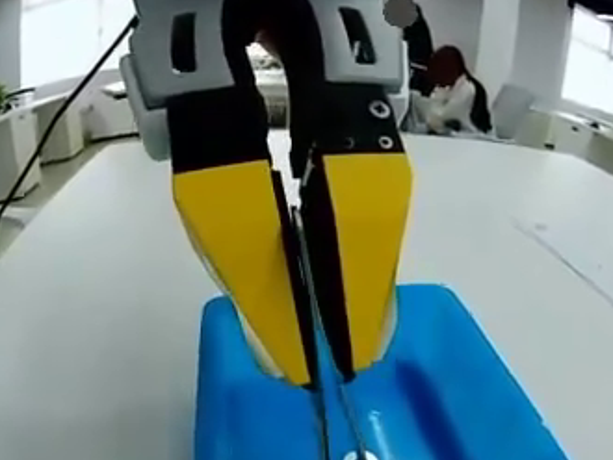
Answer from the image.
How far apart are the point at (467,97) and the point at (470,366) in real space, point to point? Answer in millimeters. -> 2237 mm
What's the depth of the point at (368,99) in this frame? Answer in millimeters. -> 94 mm
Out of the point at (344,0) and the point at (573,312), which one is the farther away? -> The point at (573,312)
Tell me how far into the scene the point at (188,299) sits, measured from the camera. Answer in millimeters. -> 265 mm
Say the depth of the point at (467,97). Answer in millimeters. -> 2052 mm
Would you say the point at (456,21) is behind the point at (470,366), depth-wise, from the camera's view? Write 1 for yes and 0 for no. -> 1
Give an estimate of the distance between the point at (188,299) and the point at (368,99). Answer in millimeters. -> 212 mm
